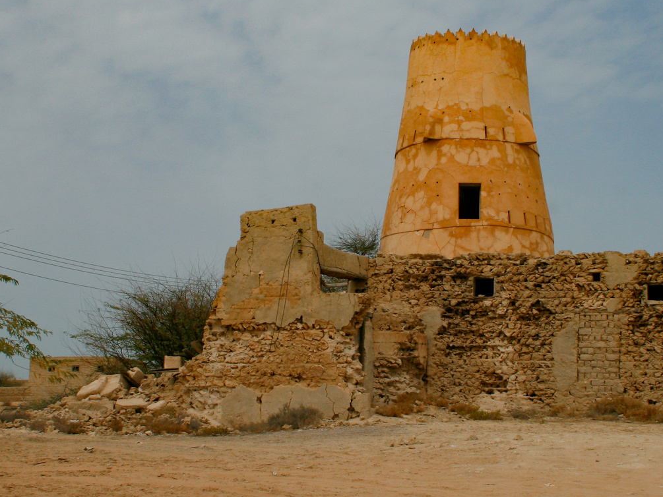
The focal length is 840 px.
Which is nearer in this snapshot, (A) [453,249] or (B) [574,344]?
(B) [574,344]

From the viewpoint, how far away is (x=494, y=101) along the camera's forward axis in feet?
54.2

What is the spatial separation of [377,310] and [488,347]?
1.84m

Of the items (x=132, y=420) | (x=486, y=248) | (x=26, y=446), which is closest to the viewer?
(x=26, y=446)

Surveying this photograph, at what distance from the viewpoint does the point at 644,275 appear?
494 inches

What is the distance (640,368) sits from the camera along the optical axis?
1228cm

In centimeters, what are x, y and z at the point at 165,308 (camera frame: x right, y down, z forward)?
(-374, 136, 1895)

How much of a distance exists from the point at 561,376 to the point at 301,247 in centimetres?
437

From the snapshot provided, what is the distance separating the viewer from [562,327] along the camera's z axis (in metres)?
12.7

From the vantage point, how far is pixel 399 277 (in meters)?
13.7

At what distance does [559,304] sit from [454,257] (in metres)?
2.17

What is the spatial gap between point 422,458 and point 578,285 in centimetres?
499

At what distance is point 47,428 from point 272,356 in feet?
11.3

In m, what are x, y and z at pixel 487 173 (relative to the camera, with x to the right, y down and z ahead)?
(3.00, -1.44, 16.12)

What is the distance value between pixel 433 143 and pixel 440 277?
386 centimetres

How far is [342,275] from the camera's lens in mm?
13776

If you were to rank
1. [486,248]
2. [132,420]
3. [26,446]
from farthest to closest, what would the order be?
[486,248] → [132,420] → [26,446]

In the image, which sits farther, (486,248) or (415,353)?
(486,248)

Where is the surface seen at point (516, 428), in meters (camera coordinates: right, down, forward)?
(2.37, 2.30, 10.72)

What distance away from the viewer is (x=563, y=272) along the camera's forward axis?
12.9 metres

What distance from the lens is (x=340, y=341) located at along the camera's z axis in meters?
12.4

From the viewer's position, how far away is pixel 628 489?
292 inches
